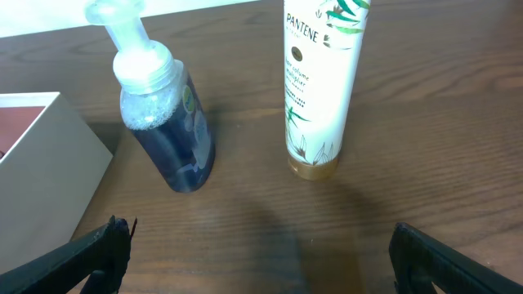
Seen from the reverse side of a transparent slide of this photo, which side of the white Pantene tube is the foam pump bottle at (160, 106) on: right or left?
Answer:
right
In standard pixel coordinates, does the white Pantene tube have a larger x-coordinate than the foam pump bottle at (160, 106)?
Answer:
yes
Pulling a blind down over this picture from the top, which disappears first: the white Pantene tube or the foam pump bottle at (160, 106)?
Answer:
the white Pantene tube
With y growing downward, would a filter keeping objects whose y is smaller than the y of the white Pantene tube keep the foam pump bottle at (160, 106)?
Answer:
no
